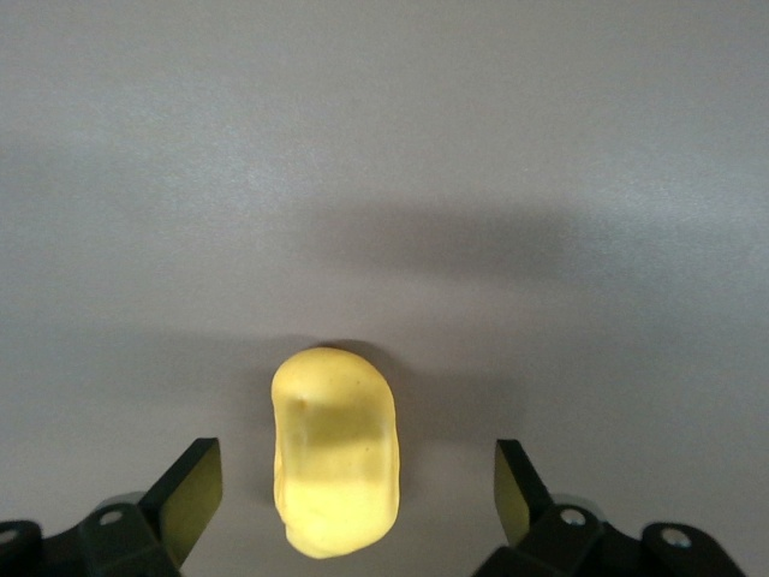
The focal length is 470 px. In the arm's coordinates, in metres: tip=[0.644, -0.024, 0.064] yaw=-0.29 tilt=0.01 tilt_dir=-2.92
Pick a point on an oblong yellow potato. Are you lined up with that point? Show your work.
Oblong yellow potato: at (338, 459)
Where the gripper would land: (360, 461)
Gap right in the picture ≈ -0.008 m
Gap up in the picture ≈ 0.001 m
Picture right, in the arm's axes = (cos(yaw), sin(yaw)) = (cos(-0.29), sin(-0.29)) = (0.958, -0.286)
Picture up, in the arm's axes = (-sin(yaw), cos(yaw)) = (0.286, 0.958)
Move = gap right * picture right + gap up * picture up = -0.008 * (0.958, -0.286) + 0.001 * (0.286, 0.958) = (-0.007, 0.003) m
New position = tip + move = (0.644, -0.024) + (-0.007, 0.003) = (0.637, -0.021) m
Length of the move = sqrt((-0.007)^2 + 0.003^2) = 0.008 m
Lined up (within 0.02 m)? 0.008 < 0.02, so yes
